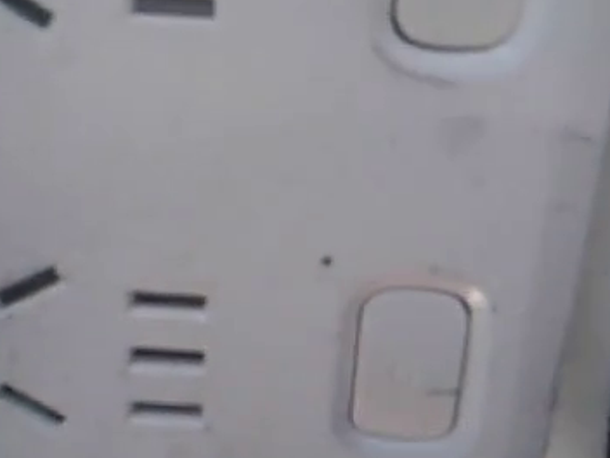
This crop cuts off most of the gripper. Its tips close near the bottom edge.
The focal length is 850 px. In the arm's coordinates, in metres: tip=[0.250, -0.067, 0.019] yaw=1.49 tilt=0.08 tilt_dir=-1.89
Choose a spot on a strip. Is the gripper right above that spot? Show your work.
Strip: pixel (229, 163)
Going straight down, the gripper lands at: (287, 437)
Offset right in the image ≈ -0.004 m
Offset up in the image ≈ 0.048 m
Image right, in the arm's axes = (cos(yaw), sin(yaw)) = (cos(1.49), sin(1.49)) = (0.081, 0.997)
Image up, in the arm's axes = (-sin(yaw), cos(yaw)) = (-0.997, 0.081)
Move = offset right · image right + offset up · image up = -0.004 · (0.081, 0.997) + 0.048 · (-0.997, 0.081) = (-0.048, 0.000) m
Target = tip + move = (0.250, -0.067) + (-0.048, 0.000) = (0.202, -0.067) m
Length of the move = √((-0.048)² + 0.000²) = 0.048 m
Lined up (within 0.02 m)? 0.048 ≥ 0.02, so no
